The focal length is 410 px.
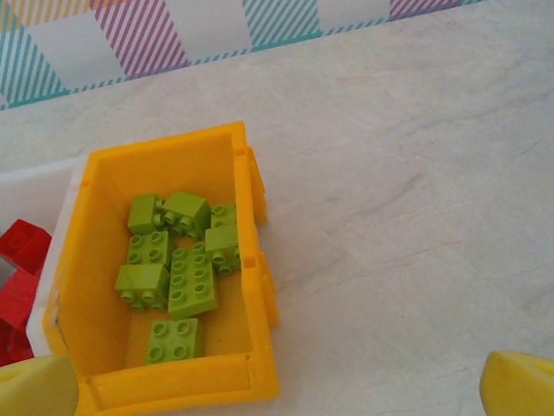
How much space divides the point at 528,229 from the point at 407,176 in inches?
3.75

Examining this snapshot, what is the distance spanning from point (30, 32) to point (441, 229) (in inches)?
20.30

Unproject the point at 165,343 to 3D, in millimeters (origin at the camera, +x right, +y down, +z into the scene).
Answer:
(-71, 87, 256)

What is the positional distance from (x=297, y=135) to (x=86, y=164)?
190 millimetres

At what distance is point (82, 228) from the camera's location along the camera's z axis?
0.842ft

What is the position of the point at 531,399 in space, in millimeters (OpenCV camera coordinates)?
(48, 36, 76)

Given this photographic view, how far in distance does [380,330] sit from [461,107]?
231mm

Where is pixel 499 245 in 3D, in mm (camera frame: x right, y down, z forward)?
(155, 26, 283)

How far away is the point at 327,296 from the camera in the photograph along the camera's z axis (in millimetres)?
282

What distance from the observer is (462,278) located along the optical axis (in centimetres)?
27.2

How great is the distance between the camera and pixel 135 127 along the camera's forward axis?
17.78 inches

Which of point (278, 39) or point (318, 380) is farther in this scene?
point (278, 39)

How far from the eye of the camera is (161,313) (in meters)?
0.29

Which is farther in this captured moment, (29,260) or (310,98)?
(310,98)

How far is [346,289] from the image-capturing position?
283mm

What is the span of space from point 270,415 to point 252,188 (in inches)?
5.65

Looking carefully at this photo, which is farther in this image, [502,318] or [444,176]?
[444,176]

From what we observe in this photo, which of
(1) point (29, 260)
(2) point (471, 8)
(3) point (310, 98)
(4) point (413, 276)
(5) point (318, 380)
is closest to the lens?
(5) point (318, 380)

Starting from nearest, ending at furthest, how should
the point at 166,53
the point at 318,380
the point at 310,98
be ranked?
the point at 318,380, the point at 310,98, the point at 166,53

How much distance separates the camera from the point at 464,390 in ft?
0.75

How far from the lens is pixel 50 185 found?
0.31m

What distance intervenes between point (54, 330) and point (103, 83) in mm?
423

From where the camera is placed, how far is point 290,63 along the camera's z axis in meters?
0.47
